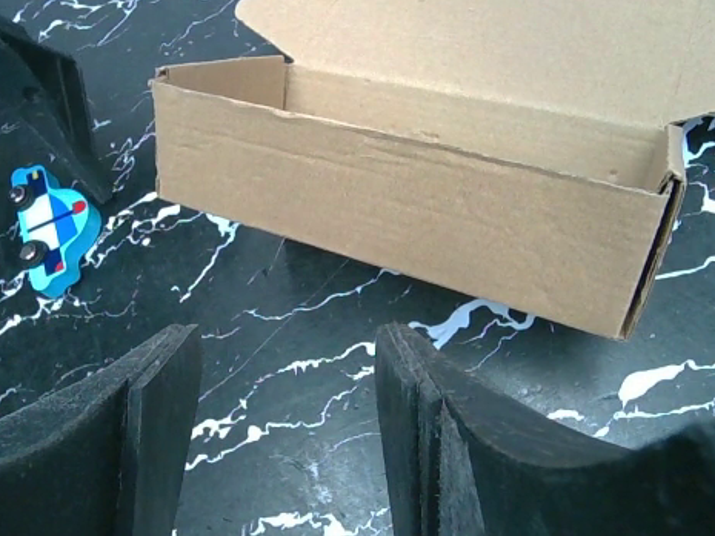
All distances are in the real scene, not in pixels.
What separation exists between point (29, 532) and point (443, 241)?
148 millimetres

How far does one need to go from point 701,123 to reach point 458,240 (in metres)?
0.153

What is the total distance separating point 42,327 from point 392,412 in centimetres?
27.1

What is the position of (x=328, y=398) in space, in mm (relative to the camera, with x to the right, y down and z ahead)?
(-13, 59, 272)

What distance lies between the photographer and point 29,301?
1.085ft

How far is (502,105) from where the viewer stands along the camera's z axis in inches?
10.60

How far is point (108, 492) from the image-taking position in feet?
0.284

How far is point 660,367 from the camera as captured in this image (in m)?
0.244

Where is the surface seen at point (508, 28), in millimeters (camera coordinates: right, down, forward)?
(72, -116, 297)

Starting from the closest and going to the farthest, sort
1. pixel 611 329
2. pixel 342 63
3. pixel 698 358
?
pixel 611 329 → pixel 698 358 → pixel 342 63

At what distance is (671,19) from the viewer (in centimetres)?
28.2

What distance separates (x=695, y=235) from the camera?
0.256 m

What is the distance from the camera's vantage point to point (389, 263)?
204 millimetres

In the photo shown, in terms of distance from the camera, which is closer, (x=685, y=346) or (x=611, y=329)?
(x=611, y=329)

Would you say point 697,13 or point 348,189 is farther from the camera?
point 697,13

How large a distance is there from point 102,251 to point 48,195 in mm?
44

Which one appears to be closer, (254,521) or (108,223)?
(254,521)

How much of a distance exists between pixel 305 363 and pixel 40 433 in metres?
0.210

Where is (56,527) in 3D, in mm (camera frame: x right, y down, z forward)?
(-36, 31, 69)

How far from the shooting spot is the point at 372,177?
0.193 m

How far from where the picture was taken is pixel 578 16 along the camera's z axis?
0.969 feet

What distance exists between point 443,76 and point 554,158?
0.211 feet

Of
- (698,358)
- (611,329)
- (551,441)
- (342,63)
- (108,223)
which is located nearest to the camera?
(551,441)
